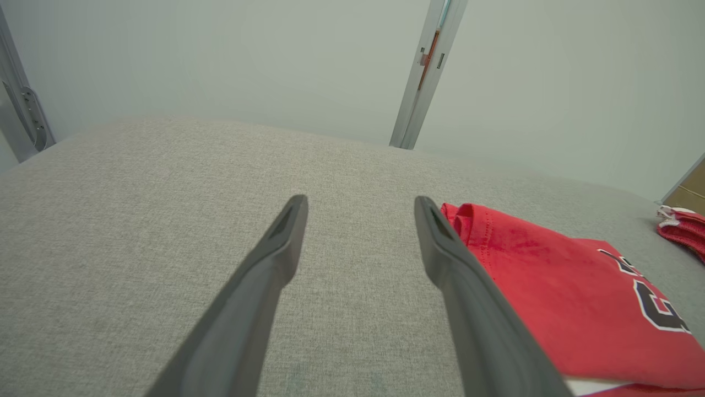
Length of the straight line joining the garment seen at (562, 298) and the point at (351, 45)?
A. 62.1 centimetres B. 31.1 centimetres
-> A
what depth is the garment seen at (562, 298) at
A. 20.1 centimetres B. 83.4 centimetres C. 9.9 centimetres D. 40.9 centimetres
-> A
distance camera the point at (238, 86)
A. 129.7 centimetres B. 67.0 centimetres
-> B
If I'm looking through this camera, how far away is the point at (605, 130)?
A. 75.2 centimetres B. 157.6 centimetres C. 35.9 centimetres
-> A
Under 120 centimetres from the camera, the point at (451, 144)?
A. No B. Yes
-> B
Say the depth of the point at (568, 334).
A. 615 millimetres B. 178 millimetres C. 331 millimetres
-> B
